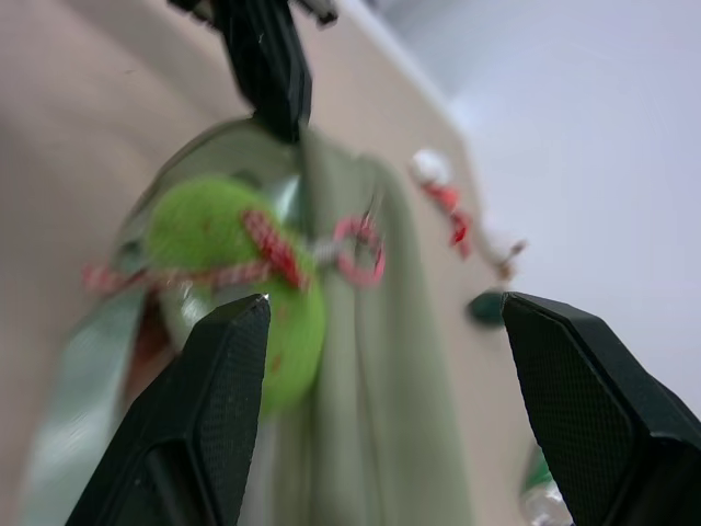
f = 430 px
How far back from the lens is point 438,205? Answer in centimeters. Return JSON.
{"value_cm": 64.5}
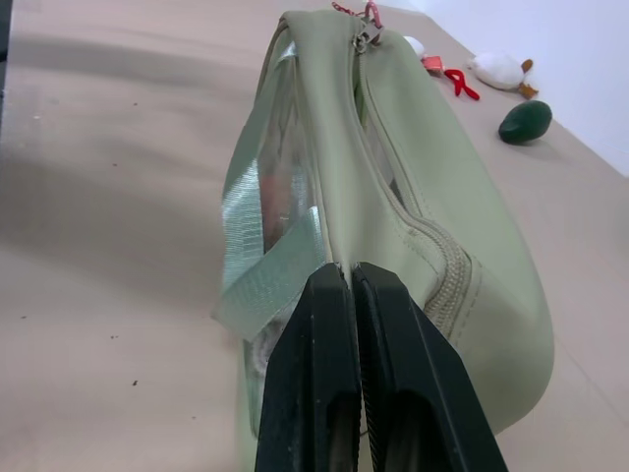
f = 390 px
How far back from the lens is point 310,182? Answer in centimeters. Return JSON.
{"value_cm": 12.7}
